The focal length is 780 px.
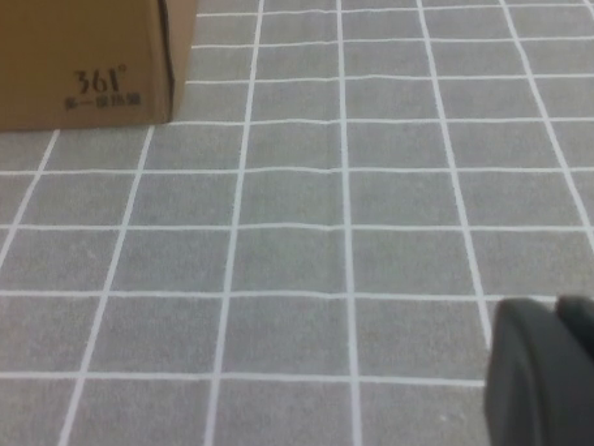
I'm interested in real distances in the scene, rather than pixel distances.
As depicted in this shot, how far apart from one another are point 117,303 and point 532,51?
0.27 metres

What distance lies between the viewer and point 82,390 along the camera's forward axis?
0.27m

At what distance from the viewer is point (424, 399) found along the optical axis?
267 mm

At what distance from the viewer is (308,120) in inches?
15.41

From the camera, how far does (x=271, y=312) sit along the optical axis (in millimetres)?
296

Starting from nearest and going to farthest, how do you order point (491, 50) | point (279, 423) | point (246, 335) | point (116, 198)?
point (279, 423)
point (246, 335)
point (116, 198)
point (491, 50)

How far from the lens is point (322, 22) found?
0.47 meters

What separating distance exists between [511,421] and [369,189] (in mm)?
245

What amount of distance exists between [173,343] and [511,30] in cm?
28.4

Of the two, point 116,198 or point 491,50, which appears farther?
point 491,50

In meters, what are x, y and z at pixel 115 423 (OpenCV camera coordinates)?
(-0.060, 0.066, 0.259)

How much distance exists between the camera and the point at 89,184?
1.162 ft

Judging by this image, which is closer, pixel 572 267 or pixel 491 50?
pixel 572 267

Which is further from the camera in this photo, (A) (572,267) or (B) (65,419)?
(A) (572,267)

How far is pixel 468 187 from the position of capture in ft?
1.15

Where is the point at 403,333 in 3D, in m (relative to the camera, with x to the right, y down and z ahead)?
(0.038, 0.040, 0.288)

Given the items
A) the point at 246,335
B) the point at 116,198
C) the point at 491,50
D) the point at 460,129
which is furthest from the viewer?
the point at 491,50

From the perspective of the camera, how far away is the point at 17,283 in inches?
12.09

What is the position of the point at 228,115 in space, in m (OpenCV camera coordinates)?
(-0.035, -0.055, 0.396)

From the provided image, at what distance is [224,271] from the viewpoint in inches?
12.28

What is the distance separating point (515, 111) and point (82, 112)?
0.21 metres

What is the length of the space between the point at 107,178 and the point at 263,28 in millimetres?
160

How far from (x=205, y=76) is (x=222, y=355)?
194 millimetres
